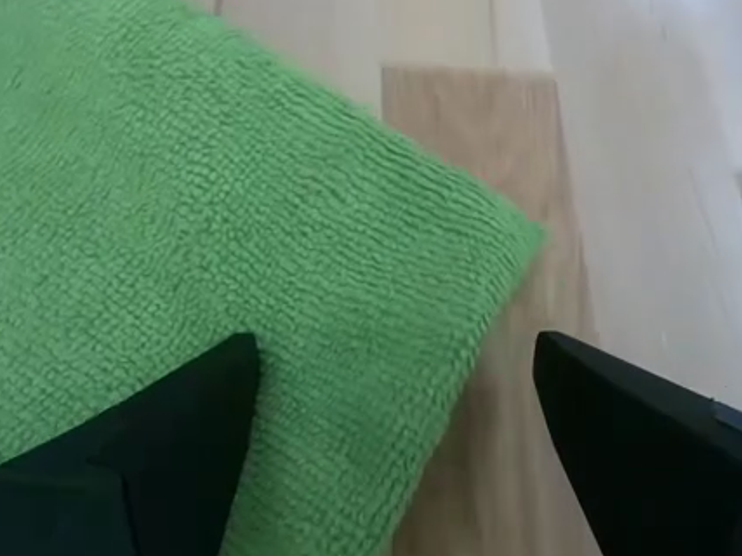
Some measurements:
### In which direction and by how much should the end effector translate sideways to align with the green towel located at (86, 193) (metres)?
0.064 left

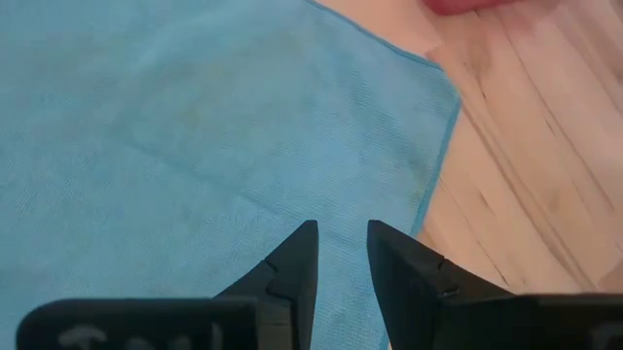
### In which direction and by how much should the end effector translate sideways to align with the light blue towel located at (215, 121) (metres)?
0.073 left

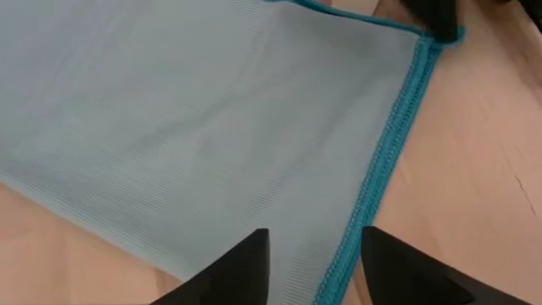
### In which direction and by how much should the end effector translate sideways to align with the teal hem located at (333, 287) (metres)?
0.013 right

